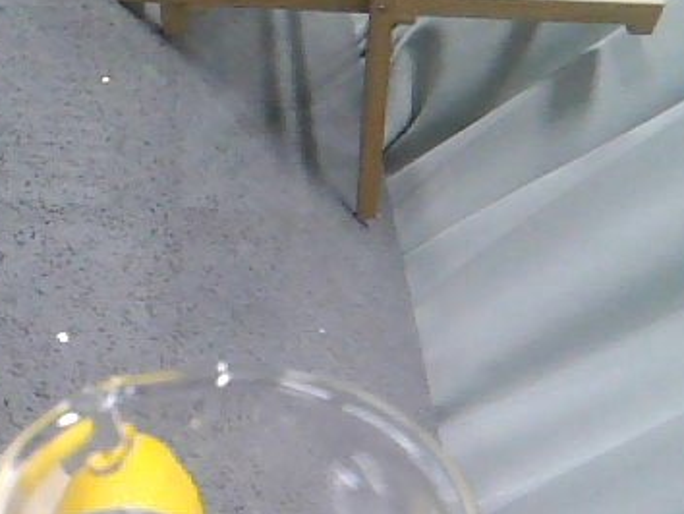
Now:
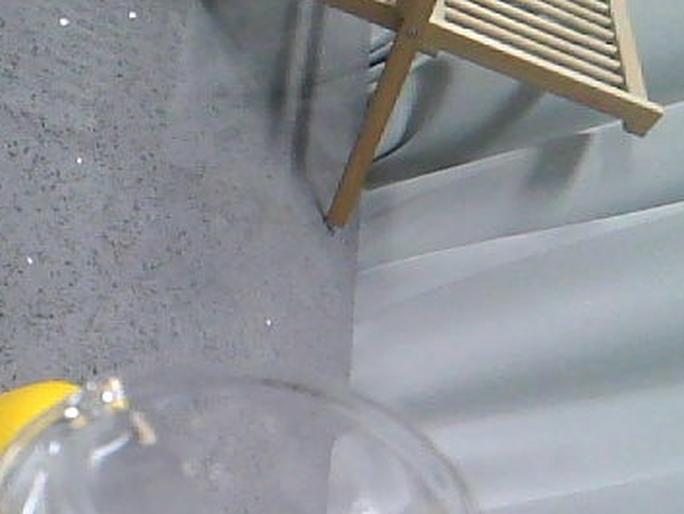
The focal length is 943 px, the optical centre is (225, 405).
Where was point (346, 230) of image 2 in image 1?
[380, 220]
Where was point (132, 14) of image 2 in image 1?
[105, 78]
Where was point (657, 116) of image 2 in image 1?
[660, 9]
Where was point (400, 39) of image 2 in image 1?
[374, 18]
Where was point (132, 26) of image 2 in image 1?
[108, 89]
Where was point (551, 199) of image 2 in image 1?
[577, 126]
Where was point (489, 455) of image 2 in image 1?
[587, 398]
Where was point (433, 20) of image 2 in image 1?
out of view
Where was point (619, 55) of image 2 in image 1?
out of view
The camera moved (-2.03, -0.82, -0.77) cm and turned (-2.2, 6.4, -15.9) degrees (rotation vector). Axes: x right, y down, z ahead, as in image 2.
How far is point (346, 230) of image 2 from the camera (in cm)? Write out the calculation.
In image 1: (380, 220)
Lens distortion: small
With the camera's turn undone = (380, 220) rotated by (2.2, -6.4, 15.9) degrees = (325, 220)
Shift in x = 325 - 346 = -21 px
Pixels from centre = 325 - 225 = 100 px
Depth = (focal length × move right - pixels from centre × move ahead) / shift = (943 × (-2.03) - 100 × (-0.77)) / (-21) = (-1914.29 - (-77)) / (-21) = -1837.29 / (-21) = 87.5 cm
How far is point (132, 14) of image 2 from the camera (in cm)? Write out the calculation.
In image 1: (105, 78)
Lens distortion: small
With the camera's turn undone = (105, 78) rotated by (2.2, -6.4, 15.9) degrees = (98, -4)
Shift in x = 98 - 132 = -34 px
Pixels from centre = 98 - 225 = -127 px
Depth = (focal length × move right - pixels from centre × move ahead) / shift = (943 × (-2.03) - (-127) × (-0.77)) / (-34) = (-1914.29 - 97.79) / (-34) = -2012.08 / (-34) = 59.2 cm
